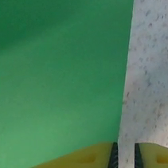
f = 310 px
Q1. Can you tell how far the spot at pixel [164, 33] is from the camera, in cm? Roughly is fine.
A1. From the lens, the spot at pixel [164, 33] is about 18 cm away.

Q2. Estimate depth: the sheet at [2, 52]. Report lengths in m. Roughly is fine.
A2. The sheet at [2, 52] appears at a camera distance of 0.12 m.

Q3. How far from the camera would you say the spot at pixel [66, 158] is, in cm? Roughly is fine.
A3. Relative to the camera, the spot at pixel [66, 158] sits at a depth of 8 cm.

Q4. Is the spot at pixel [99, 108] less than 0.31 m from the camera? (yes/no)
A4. Yes.

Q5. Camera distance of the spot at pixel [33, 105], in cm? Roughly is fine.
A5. The spot at pixel [33, 105] lies at roughly 14 cm from the camera.

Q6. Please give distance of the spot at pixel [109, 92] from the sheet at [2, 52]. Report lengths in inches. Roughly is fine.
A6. The vector from the spot at pixel [109, 92] to the sheet at [2, 52] has a length of 3 in.

